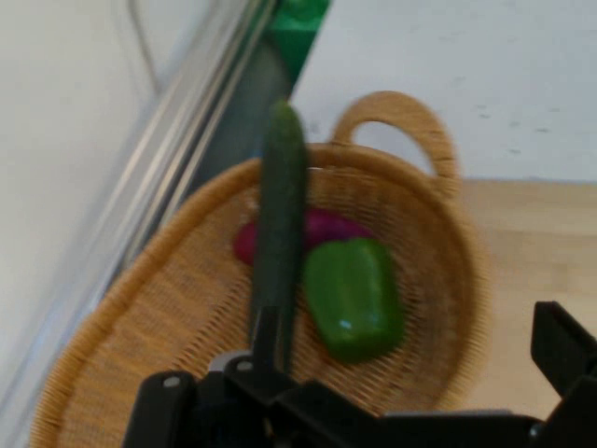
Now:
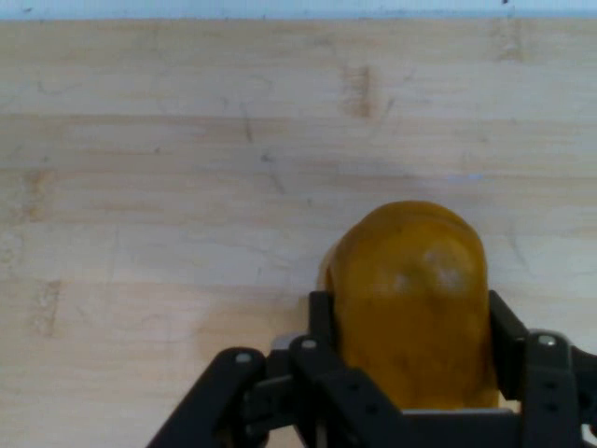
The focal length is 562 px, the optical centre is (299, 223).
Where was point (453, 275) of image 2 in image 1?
out of view
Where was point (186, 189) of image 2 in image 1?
out of view
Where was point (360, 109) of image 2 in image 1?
out of view
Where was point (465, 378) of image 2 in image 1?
out of view
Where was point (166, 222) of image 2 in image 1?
out of view
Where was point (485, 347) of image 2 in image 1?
out of view
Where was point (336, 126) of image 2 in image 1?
out of view
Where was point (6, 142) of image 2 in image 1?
[543, 245]
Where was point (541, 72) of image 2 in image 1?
out of view
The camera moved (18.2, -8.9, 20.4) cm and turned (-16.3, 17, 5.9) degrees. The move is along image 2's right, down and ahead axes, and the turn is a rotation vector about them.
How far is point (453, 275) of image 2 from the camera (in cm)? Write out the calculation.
Same point in image 1: out of view, so can't triangulate
Depth ≈ 16.1 cm
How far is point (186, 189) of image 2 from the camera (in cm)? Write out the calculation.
Same point in image 1: out of view, so can't triangulate
Depth ≈ 24.9 cm
